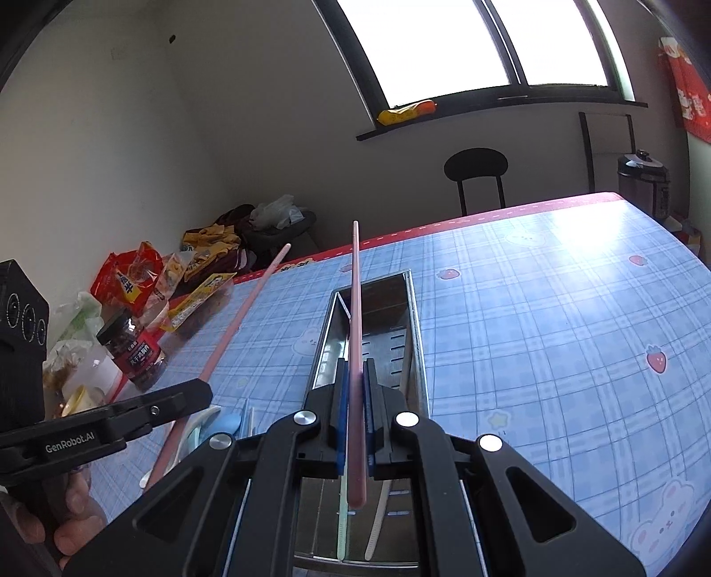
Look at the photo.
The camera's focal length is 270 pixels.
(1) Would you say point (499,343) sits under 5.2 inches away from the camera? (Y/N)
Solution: N
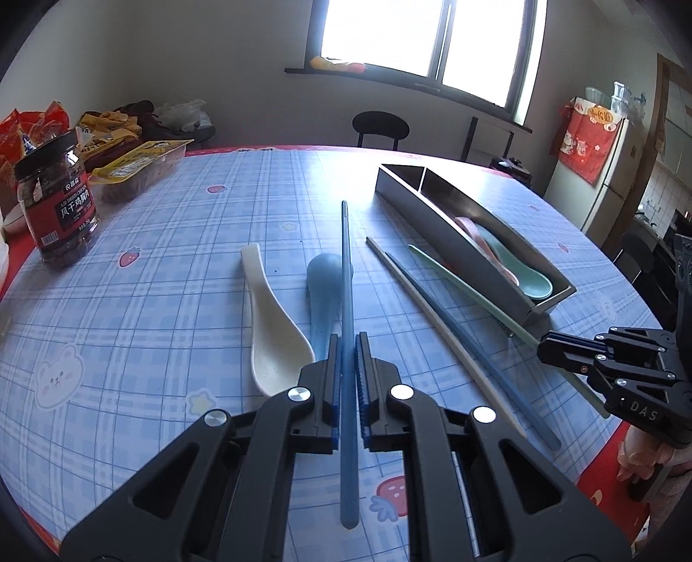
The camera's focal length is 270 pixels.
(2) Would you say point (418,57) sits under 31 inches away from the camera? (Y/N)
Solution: N
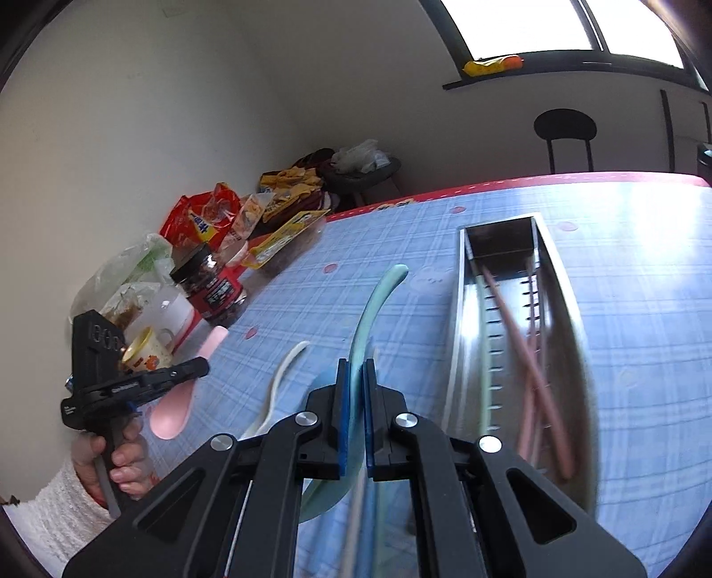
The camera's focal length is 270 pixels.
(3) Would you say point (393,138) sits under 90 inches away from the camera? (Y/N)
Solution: Y
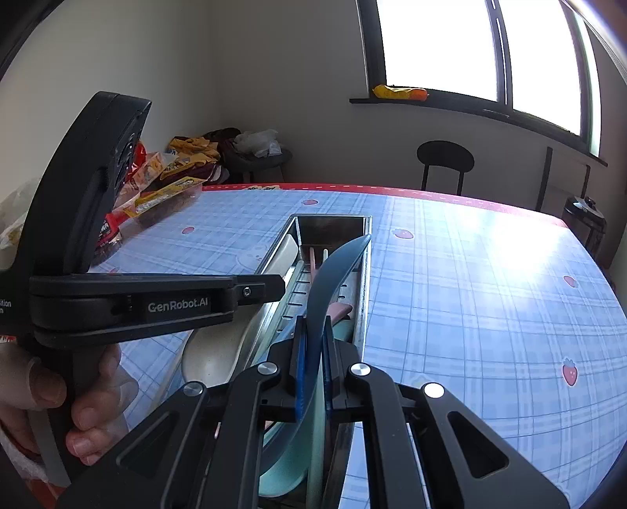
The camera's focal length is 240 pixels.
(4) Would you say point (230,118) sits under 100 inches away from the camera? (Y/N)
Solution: Y
